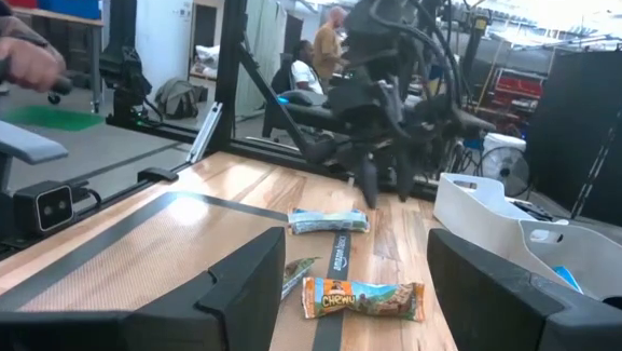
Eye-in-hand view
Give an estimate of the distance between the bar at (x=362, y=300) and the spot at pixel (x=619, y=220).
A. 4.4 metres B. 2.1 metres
A
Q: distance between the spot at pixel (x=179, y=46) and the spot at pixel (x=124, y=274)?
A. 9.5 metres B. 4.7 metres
B
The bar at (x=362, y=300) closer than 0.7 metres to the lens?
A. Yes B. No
A
